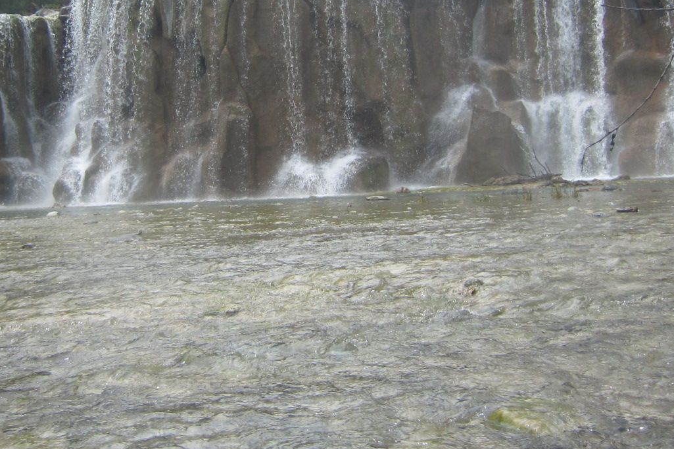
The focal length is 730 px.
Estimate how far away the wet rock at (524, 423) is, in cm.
280.9
